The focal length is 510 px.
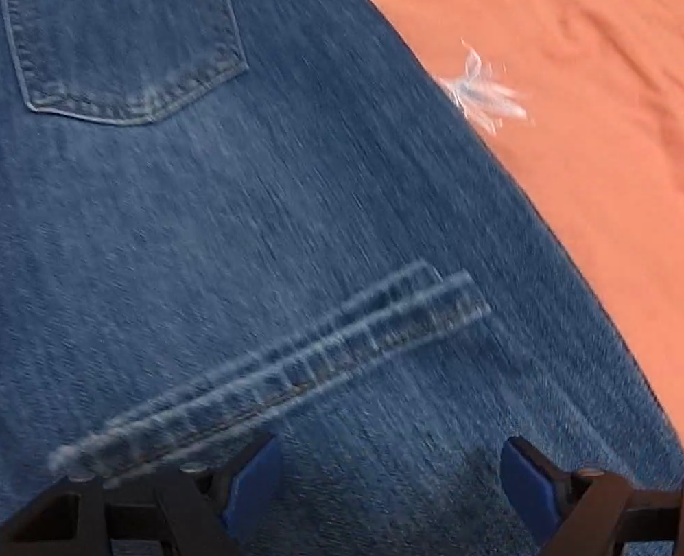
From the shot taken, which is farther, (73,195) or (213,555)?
(73,195)

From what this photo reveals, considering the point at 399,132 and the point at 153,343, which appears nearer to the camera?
the point at 153,343

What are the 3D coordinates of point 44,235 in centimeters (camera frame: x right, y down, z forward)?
(-11.8, -1.9, 17.7)

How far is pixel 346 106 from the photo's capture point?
226 millimetres

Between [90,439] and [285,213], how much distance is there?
11.1 cm

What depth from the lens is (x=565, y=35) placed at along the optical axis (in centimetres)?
30.9

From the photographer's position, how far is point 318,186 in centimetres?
20.8

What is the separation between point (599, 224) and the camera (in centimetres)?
22.2

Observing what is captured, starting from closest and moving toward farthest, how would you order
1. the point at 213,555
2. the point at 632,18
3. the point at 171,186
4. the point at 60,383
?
the point at 213,555 < the point at 60,383 < the point at 171,186 < the point at 632,18

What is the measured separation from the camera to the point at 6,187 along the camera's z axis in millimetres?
181

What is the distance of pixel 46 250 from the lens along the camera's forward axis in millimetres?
174

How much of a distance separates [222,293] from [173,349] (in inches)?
1.07

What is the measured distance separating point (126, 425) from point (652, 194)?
26.9 centimetres

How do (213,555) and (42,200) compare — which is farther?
(42,200)

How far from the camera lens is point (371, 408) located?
0.163 metres

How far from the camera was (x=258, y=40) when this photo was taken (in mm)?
243

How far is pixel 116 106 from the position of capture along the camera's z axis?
0.212 metres

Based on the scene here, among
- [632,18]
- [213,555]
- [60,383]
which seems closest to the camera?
[213,555]

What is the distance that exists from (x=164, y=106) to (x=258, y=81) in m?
0.047

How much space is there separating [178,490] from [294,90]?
0.639 feet

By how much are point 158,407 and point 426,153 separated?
0.485 feet

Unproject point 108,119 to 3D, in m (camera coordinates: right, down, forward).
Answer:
(-0.107, -0.073, 0.208)

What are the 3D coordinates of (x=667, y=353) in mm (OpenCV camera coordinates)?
(144, 31, 192)
